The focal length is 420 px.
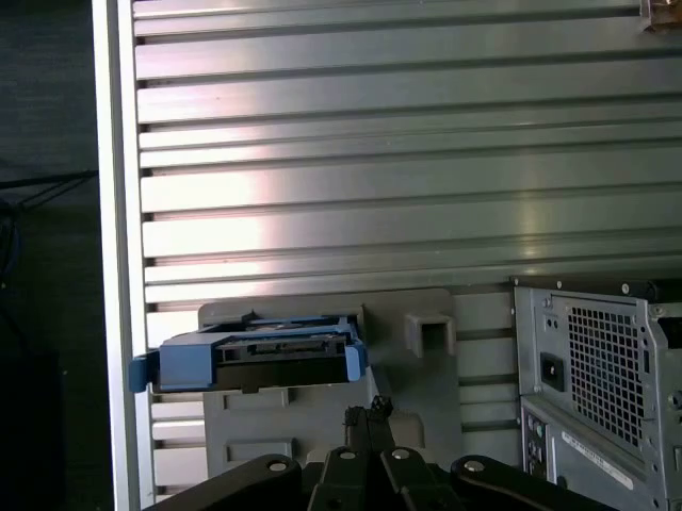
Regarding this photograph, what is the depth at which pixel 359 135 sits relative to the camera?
0.37 meters

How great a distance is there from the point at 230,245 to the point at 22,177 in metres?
1.22

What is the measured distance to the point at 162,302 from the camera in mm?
370

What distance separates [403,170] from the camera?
36.9 centimetres

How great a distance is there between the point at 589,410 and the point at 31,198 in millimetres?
1322

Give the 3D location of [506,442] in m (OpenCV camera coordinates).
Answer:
(0.144, 0.156, 0.361)

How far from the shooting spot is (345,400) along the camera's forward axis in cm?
35.6

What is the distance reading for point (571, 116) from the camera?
0.37m

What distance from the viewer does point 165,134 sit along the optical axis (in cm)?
37.3

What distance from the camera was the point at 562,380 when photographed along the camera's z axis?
306mm

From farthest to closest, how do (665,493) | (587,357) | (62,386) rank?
(62,386) > (587,357) > (665,493)

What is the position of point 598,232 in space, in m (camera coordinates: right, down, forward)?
(0.226, -0.025, 0.366)

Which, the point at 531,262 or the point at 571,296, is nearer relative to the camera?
the point at 571,296

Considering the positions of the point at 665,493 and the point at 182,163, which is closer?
the point at 665,493

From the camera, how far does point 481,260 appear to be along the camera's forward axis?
36.6 centimetres

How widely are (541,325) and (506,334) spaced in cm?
3.4

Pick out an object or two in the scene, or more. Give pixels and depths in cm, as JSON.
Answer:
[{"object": "case", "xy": [609, 373], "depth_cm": 25.1}, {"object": "disk", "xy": [255, 357], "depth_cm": 21.3}, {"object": "fixture", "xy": [426, 331], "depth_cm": 34.7}]

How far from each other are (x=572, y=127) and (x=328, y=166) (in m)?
0.22
